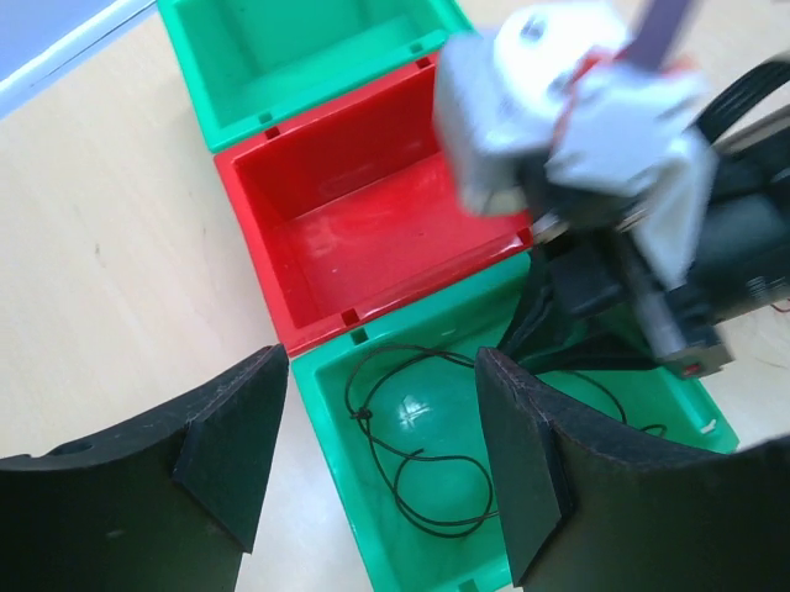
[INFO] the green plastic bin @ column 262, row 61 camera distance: 328 mm.
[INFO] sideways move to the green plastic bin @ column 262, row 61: Left 86 mm.
